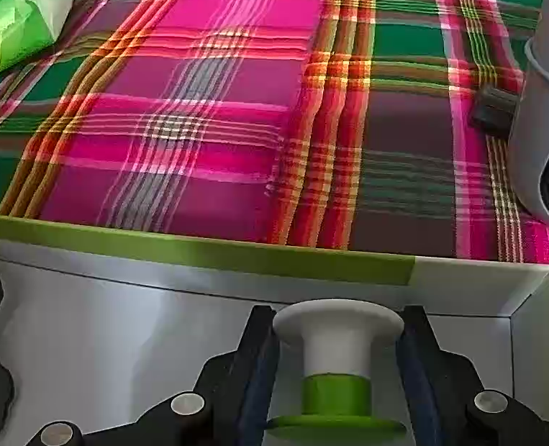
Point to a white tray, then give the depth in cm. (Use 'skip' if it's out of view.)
(534, 301), 10.2 cm
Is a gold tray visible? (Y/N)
N
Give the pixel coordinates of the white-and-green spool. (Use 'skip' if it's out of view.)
(337, 366)
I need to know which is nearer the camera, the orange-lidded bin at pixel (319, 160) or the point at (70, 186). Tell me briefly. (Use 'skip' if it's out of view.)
skip
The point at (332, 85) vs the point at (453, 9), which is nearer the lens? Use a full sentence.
Between the point at (332, 85) and the point at (453, 9), the one more in the foreground is the point at (332, 85).
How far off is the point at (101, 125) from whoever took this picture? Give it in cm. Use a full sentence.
The photo places the point at (101, 125) at a depth of 19.4 cm.
